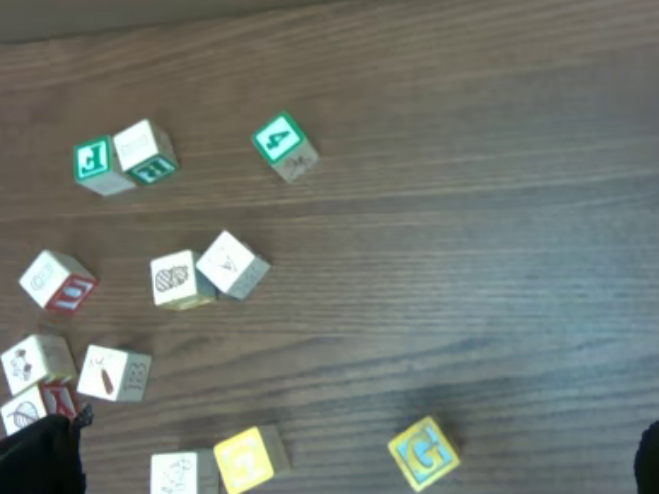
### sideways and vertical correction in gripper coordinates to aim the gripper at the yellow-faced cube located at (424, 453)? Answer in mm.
Move the gripper 27 mm to the right and 154 mm down.

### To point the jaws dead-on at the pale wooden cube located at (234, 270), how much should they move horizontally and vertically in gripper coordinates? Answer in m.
To center the pale wooden cube located at (234, 270) on the tool axis, the gripper moves 0.089 m to the left and 0.089 m down.

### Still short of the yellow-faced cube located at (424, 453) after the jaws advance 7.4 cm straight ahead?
yes

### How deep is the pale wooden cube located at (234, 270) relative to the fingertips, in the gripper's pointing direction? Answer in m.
Roughly 0.240 m ahead of the tips.

